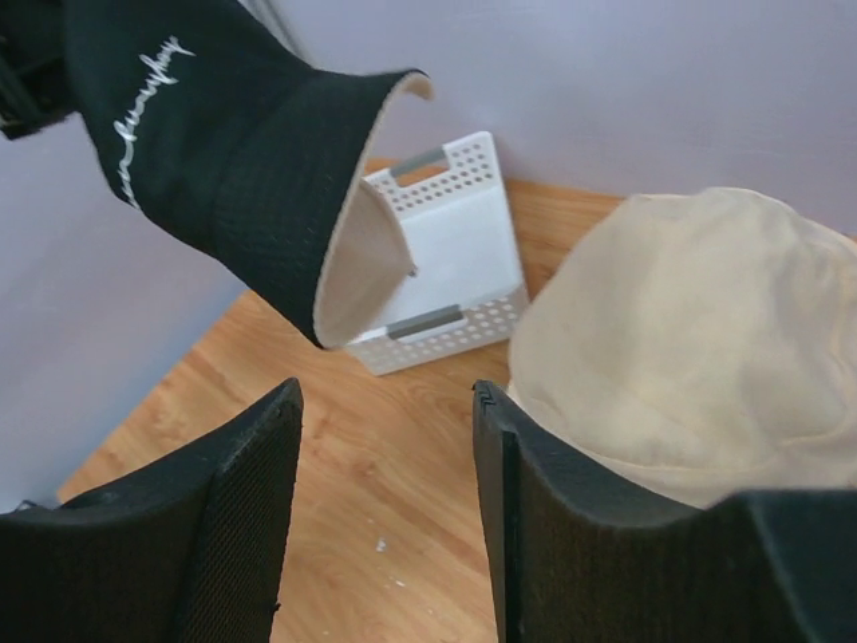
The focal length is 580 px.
Moving leftward in the image from the beige hat at x=731, y=361, is the gripper heading away from or toward the black hat at x=230, y=130? toward
If you tore the picture into two strips with a vertical tear separating the black hat at x=230, y=130 from the beige hat at x=731, y=361, which strip would the black hat at x=230, y=130 be on, the left or right strip? left
If the photo is cropped starting at the lower edge, would the black hat at x=230, y=130 be removed before the beige hat at x=731, y=361? no
Rotating the picture 90 degrees counterclockwise, which would sit farther right, the beige hat at x=731, y=361 or the black hat at x=230, y=130? the beige hat
